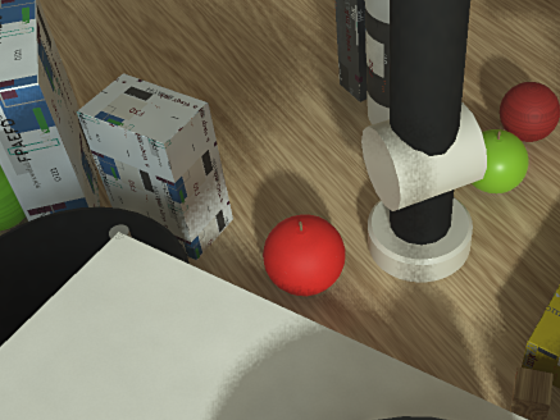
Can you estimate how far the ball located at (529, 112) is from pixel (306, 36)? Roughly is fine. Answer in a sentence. Measured point to point, pixel (306, 36) and the ball located at (529, 112) are 36 cm apart.
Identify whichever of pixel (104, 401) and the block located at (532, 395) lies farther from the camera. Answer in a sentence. Between pixel (104, 401) and the block located at (532, 395), the greater distance from the camera belongs to the block located at (532, 395).
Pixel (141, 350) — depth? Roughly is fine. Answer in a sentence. The distance from the camera to pixel (141, 350) is 30 cm.
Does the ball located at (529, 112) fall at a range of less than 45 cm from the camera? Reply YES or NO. NO
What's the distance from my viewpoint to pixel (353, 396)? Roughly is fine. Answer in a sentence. The z-distance from the camera to pixel (353, 396) is 28 cm.
